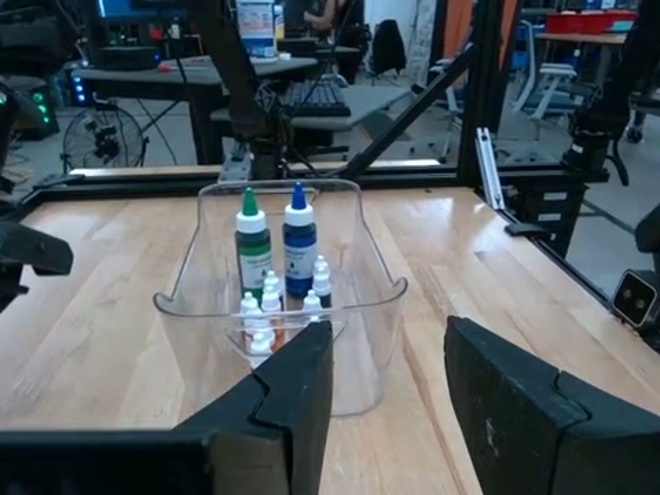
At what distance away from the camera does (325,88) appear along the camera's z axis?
122.0cm

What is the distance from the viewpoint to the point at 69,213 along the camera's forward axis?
0.682 metres

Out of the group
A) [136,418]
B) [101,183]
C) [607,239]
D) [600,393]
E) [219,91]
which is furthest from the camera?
[607,239]

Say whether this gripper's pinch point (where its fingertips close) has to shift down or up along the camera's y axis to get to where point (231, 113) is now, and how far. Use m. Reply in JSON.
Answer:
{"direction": "up", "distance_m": 0.221}

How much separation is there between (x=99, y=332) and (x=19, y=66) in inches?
9.65

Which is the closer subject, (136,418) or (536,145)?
(136,418)

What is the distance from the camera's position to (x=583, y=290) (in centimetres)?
47.7

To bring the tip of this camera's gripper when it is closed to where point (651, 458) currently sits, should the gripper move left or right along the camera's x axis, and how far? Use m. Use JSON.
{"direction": "right", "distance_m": 0.018}

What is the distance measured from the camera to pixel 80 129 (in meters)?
3.279

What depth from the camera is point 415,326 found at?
0.426m

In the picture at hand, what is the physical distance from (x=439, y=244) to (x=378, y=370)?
0.301 meters

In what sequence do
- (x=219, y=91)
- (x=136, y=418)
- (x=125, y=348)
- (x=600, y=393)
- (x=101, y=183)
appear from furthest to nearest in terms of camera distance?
(x=219, y=91) → (x=101, y=183) → (x=125, y=348) → (x=136, y=418) → (x=600, y=393)

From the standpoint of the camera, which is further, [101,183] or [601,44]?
[601,44]

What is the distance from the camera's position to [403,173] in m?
0.800

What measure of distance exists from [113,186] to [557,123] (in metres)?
3.444

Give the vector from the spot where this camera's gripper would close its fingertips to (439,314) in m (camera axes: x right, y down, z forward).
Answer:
(0.096, 0.047, 0.335)

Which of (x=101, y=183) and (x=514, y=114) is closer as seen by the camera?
(x=101, y=183)

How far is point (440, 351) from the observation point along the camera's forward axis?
15.42 inches

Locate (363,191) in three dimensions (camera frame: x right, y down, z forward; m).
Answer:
(0.058, -0.095, 0.760)

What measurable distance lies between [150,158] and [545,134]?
2880 millimetres

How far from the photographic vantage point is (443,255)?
558 mm

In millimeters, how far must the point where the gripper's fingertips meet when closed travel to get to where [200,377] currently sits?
231

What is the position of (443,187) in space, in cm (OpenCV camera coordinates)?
(20.1, -10.6, 78.0)

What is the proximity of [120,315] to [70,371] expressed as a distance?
8.0 centimetres

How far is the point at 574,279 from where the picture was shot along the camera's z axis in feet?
1.633

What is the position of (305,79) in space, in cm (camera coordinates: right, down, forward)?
(-7.2, -50.8, 134.7)

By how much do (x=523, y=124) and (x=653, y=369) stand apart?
3.372 metres
